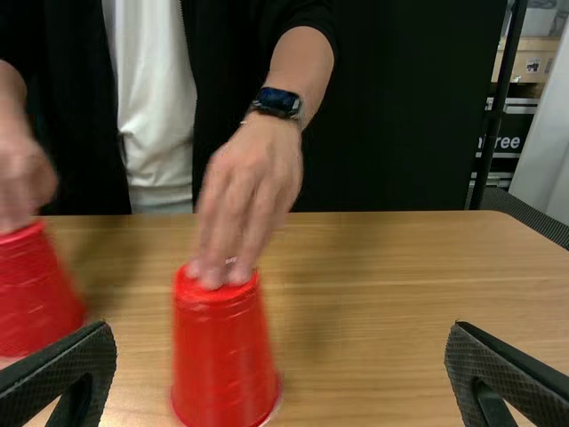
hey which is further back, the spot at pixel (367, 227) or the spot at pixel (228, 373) spot at pixel (367, 227)
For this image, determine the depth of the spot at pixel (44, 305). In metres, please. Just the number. 0.321
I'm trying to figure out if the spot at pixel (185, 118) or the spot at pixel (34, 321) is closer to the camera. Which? spot at pixel (34, 321)
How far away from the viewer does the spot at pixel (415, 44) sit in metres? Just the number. 0.731
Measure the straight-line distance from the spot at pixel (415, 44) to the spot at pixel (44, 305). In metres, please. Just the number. 0.795
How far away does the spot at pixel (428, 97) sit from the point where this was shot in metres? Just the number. 0.772
